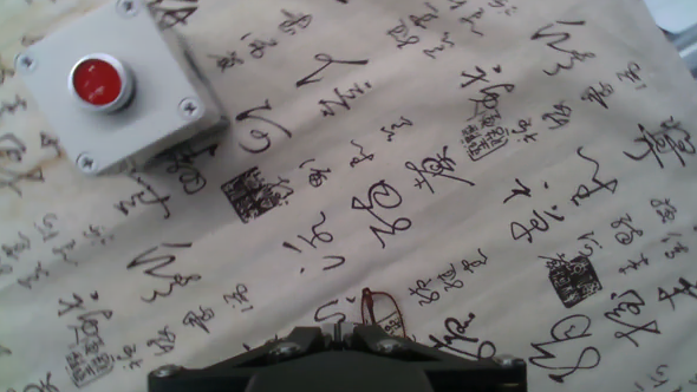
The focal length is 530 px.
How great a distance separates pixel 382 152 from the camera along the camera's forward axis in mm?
363

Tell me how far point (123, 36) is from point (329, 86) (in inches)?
5.24

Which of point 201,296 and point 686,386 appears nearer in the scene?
point 201,296

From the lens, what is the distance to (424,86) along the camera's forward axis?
35.9cm

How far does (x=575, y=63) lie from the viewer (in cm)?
36.2

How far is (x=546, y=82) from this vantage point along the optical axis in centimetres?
36.2

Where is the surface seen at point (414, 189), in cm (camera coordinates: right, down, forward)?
(4.5, -0.4, 36.6)

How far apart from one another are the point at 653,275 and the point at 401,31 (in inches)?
9.75

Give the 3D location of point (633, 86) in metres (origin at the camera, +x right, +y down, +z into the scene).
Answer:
(0.195, -0.075, 0.366)

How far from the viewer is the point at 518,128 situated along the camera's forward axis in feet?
1.204

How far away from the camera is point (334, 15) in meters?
0.353

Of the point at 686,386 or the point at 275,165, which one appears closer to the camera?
the point at 275,165

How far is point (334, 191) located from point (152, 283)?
5.39 inches

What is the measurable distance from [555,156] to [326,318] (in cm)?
19.4

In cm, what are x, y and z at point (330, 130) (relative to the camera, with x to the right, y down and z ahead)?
(-1.2, -4.4, 35.9)

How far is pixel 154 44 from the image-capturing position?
0.891 ft

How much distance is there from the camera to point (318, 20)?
0.353 metres

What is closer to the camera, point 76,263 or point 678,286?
point 76,263

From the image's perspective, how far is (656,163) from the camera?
1.230ft

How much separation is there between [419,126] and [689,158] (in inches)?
7.52

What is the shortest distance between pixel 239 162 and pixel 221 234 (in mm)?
50
